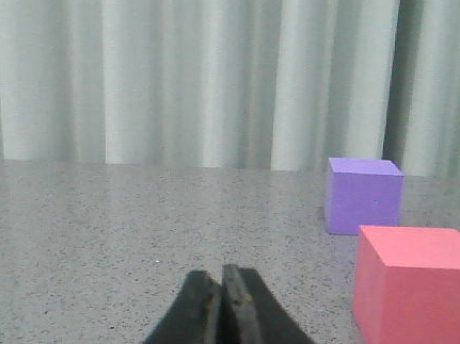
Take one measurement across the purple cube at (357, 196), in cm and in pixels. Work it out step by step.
True span: about 6.6 cm
Edge pixels: (326, 196), (401, 196)
Span in pixels = 401 - 326 = 75 px
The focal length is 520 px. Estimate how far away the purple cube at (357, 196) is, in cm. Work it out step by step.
Depth = focal length * true span / span in pixels = 520 * 6.6 / 75 = 45.8 cm
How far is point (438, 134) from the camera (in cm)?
70.2
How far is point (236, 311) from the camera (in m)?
0.10
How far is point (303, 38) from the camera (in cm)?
67.1
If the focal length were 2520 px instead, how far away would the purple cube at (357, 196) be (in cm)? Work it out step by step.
Depth = focal length * true span / span in pixels = 2520 * 6.6 / 75 = 221.8 cm
